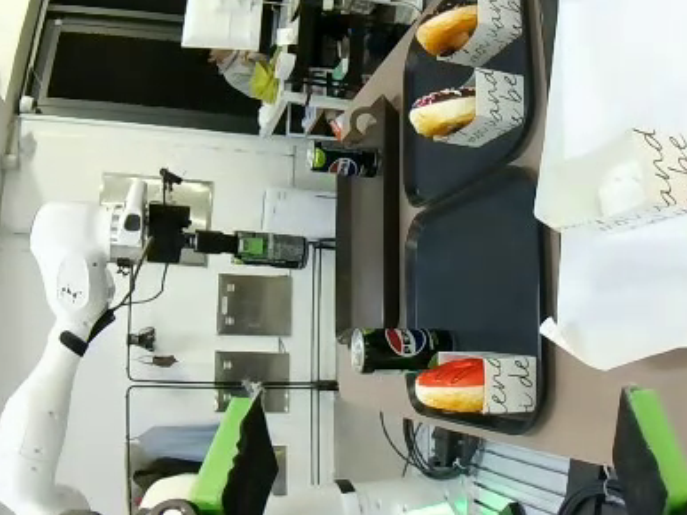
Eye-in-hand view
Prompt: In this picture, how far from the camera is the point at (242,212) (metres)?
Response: Around 4.43 metres.

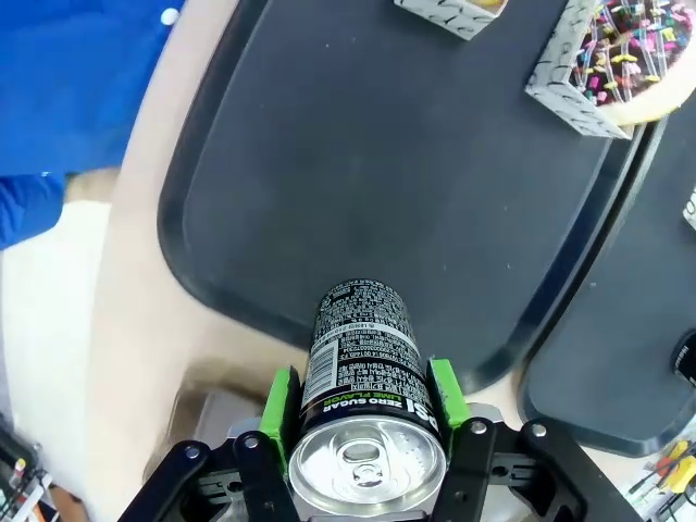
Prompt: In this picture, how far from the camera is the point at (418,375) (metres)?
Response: Around 0.13 metres.

